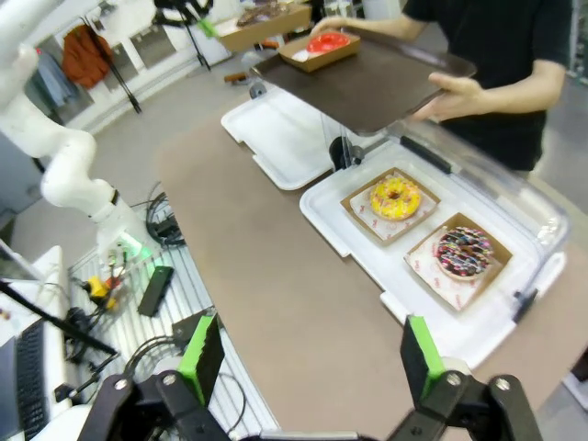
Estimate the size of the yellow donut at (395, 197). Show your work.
True span ≈ 9.4 cm
Edges: (370, 198), (420, 198)
Span in pixels = 420 - 370 = 50 px
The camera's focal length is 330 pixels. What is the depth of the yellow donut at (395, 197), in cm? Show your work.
Depth = focal length × true span / span in pixels = 330 × 9.4 / 50 = 62.0 cm
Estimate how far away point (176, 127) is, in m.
2.887
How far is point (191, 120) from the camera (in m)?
2.864
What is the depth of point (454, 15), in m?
0.617
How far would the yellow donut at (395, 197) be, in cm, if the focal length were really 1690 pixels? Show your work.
Depth = focal length × true span / span in pixels = 1690 × 9.4 / 50 = 317.7 cm
